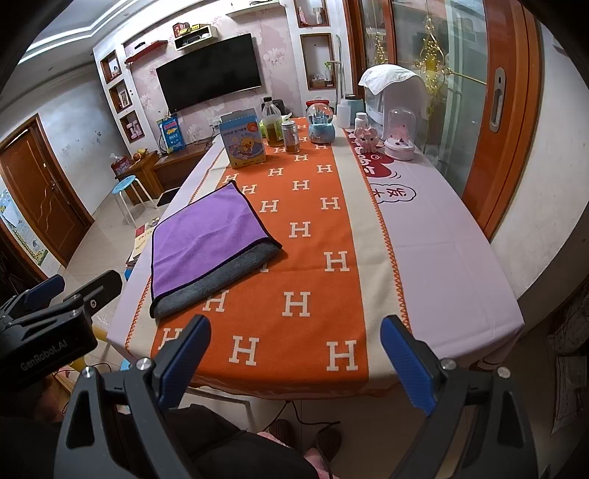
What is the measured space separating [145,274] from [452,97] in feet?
3.829

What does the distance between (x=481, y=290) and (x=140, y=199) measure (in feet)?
9.682

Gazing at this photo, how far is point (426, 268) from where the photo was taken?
1.212 feet

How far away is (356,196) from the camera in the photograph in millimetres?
532

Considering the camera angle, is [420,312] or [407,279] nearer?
[420,312]

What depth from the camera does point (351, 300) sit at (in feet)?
1.166

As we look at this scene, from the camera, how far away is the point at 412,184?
54.7cm

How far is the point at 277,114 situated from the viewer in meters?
0.714

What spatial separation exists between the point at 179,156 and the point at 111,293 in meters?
2.552

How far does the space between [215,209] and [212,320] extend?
32.3cm

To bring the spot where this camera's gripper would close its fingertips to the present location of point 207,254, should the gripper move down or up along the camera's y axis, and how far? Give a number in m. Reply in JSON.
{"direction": "up", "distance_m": 0.035}

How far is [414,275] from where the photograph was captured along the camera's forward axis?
366 mm

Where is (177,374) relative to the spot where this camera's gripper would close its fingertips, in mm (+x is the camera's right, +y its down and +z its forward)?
(-51, 15, -54)

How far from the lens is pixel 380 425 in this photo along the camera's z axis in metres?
0.733

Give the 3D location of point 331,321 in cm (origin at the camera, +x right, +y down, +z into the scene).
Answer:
(5.5, 10.6, 33.6)

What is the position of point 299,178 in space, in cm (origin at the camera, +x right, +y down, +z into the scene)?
(1.0, -21.4, 61.9)

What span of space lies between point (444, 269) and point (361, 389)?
26.5 centimetres

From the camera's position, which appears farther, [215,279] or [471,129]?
[471,129]

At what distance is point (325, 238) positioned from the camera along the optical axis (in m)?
0.454

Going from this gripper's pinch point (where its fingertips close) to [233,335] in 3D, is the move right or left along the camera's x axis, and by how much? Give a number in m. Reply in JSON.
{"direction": "left", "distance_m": 0.103}

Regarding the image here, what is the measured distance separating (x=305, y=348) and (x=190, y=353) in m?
0.252

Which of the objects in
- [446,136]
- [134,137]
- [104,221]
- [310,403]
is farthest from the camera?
[104,221]

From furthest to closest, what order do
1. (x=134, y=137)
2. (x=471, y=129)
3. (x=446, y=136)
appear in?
(x=134, y=137), (x=446, y=136), (x=471, y=129)

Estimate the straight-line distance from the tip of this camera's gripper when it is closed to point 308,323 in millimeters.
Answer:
224

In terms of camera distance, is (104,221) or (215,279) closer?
(215,279)

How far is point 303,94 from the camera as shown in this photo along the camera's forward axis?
6.071 ft

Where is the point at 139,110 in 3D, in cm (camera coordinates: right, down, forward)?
(-184.2, -169.1, 176.9)
